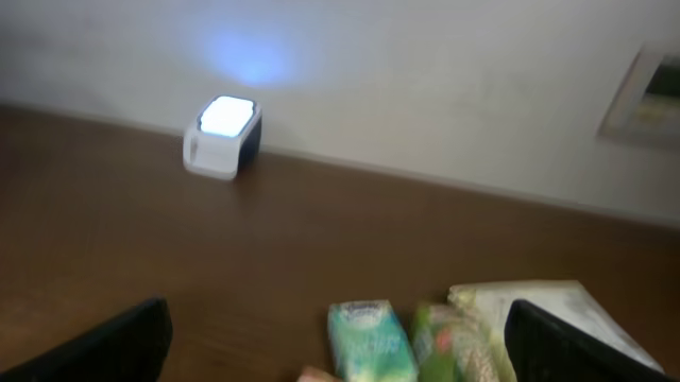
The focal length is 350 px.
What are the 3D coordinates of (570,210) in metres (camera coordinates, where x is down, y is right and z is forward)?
(0.037, 0.406, 0.596)

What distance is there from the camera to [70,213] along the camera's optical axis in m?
0.406

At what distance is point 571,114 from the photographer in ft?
1.786

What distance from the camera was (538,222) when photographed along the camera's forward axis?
54.5cm

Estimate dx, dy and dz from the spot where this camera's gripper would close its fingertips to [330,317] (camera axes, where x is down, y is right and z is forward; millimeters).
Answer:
(74, -5, 197)

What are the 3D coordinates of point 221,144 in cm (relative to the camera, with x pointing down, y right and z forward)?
(-6.7, -17.2, 51.2)

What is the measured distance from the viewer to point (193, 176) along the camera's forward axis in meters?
0.524

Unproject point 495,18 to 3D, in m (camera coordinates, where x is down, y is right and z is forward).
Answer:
(-0.251, 0.232, 0.501)

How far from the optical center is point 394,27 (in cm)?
52.9

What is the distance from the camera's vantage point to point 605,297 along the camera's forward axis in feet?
1.318

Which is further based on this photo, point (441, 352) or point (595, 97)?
point (595, 97)

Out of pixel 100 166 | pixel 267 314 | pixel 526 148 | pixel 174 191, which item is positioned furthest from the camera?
pixel 526 148

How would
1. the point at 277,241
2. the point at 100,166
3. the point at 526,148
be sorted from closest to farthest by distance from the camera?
the point at 277,241 → the point at 100,166 → the point at 526,148

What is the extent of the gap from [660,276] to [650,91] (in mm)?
266

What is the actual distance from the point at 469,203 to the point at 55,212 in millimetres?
578

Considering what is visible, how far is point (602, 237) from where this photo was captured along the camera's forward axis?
1.742ft

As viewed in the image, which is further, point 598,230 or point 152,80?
point 152,80

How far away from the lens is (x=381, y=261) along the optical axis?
405 mm

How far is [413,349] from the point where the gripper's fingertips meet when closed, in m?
0.216

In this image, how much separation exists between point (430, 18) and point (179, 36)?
420mm

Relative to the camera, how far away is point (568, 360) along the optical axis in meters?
0.070

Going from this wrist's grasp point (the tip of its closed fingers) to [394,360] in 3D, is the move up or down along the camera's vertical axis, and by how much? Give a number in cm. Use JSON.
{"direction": "down", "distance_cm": 9.3}

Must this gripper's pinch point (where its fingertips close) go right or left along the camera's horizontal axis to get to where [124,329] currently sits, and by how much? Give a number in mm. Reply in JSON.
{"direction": "left", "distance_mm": 46}

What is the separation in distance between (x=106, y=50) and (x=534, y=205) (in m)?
0.816

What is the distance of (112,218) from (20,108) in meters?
0.484

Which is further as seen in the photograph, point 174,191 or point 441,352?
point 174,191
